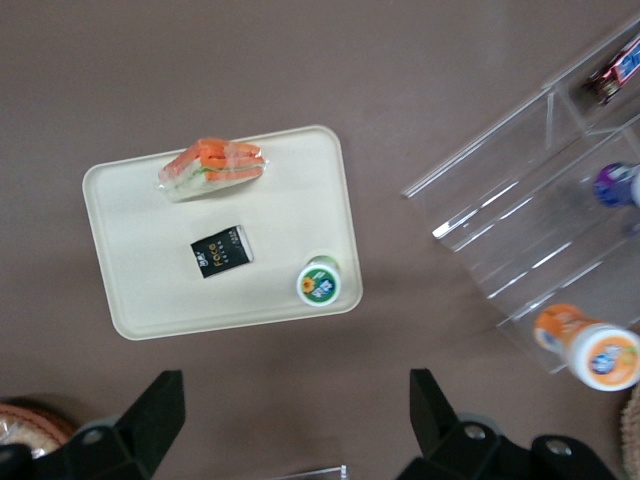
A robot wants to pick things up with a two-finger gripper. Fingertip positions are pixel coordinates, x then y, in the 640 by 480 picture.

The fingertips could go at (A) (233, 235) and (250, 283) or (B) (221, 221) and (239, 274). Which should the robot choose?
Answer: B

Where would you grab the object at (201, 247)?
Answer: [[215, 226], [234, 273]]

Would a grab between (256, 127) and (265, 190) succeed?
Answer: No

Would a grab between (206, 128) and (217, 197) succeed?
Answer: Yes

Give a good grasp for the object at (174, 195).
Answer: [[196, 132], [208, 198]]

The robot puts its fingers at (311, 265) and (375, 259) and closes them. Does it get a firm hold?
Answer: No

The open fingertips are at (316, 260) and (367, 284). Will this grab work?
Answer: No

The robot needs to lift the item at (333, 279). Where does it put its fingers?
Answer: [[294, 270], [347, 288]]

